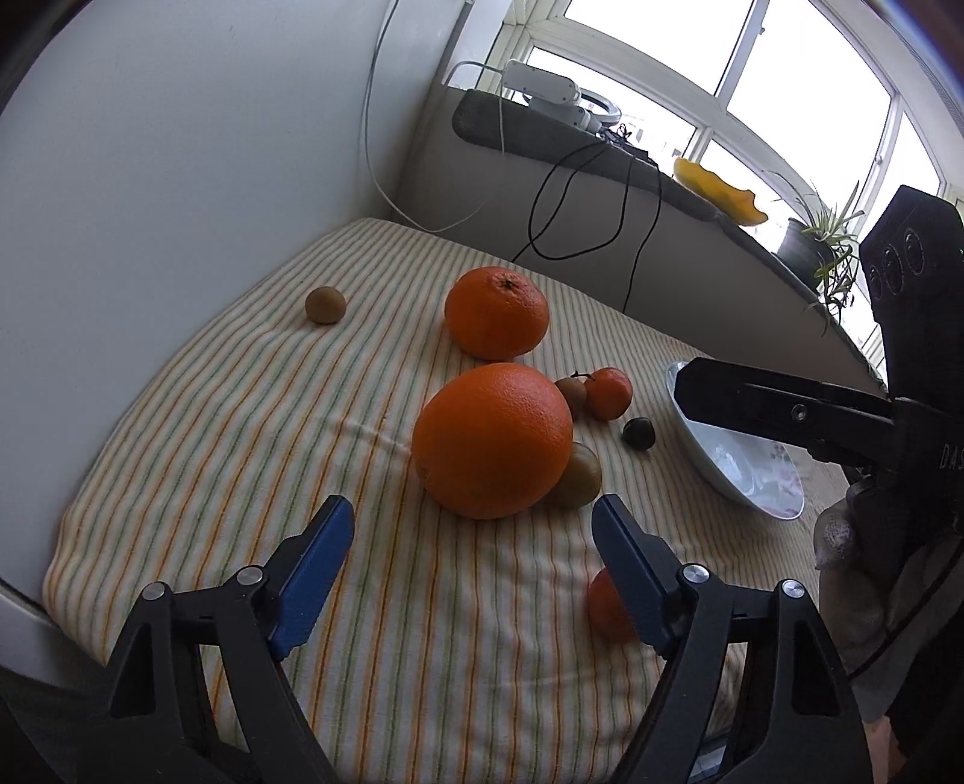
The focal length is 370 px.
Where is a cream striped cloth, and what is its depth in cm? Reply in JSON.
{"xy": [450, 660], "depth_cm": 11.3}
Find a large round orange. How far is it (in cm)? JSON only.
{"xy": [493, 439], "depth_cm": 13.4}
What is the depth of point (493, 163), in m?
0.449
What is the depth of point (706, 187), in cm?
45.0
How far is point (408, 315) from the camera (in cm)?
26.7
